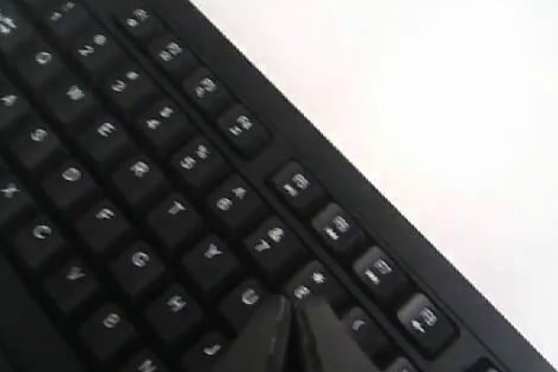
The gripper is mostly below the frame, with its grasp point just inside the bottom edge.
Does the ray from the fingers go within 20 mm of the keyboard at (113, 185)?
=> No.
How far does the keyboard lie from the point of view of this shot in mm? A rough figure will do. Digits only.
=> 198
